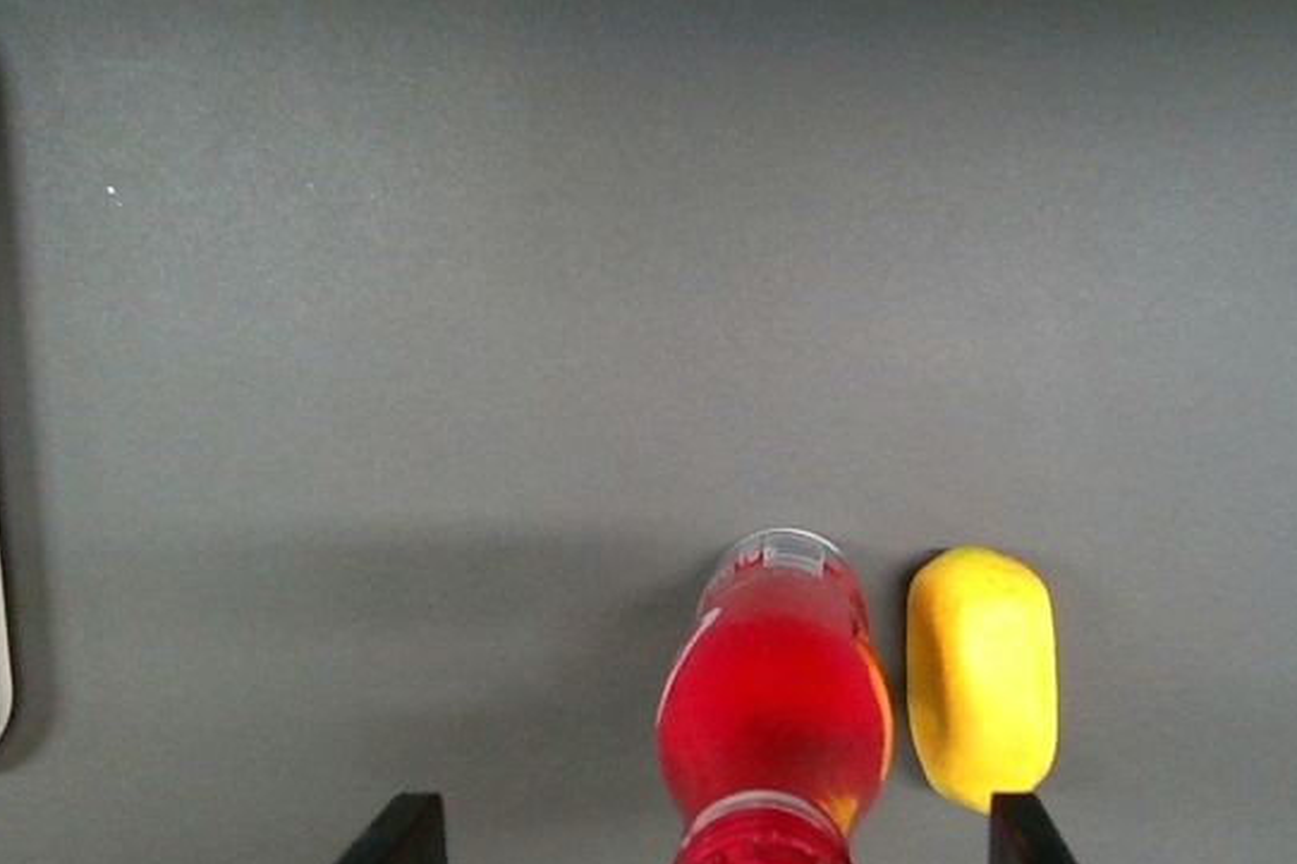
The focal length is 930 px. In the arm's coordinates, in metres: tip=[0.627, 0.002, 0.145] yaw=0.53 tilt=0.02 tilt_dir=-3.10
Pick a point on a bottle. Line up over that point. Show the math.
Bottle: at (771, 709)
Going straight down, the gripper lands at: (707, 810)
Error right in the image ≈ 0.010 m
Error up in the image ≈ 0.011 m
Image right, in the arm's axes = (cos(yaw), sin(yaw)) = (cos(0.53), sin(0.53)) = (0.863, 0.506)
Image up, in the arm's axes = (-sin(yaw), cos(yaw)) = (-0.506, 0.863)
Move = error right × image right + error up × image up = 0.010 × (0.863, 0.506) + 0.011 × (-0.506, 0.863) = (0.003, 0.015) m
New position = tip + move = (0.627, 0.002) + (0.003, 0.015) = (0.630, 0.017) m
Distance to move = √(0.003² + 0.015²) = 0.015 m
Already lined up (within 0.02 m)? 0.015 < 0.02, so yes
